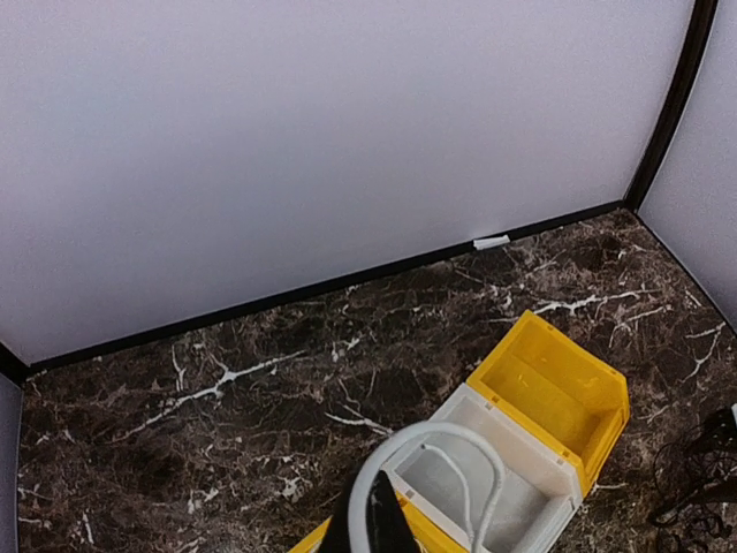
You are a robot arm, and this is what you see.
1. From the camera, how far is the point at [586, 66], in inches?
I'd estimate 16.7 inches.
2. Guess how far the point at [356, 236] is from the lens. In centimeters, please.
That's 53.7 centimeters.
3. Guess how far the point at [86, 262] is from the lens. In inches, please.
The camera is 16.2 inches from the point at [86, 262].
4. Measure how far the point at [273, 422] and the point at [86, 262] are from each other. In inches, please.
Straight line: 11.9 inches.
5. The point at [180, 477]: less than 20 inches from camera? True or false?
True.
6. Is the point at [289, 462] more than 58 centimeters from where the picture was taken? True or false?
False.
